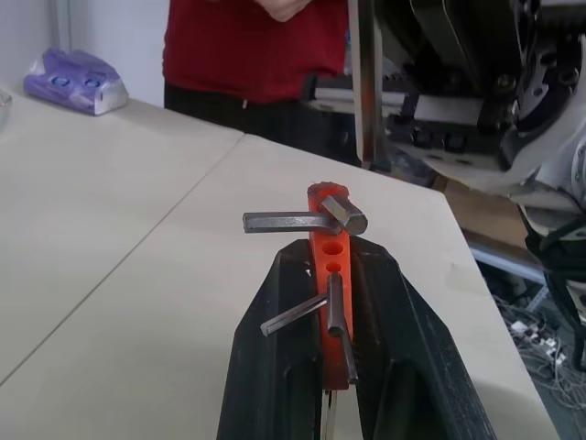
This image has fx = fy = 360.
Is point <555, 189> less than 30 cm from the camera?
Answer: yes
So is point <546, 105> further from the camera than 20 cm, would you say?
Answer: no
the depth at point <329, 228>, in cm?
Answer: 8
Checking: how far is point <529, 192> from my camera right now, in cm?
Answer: 19
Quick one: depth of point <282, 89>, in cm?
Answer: 68
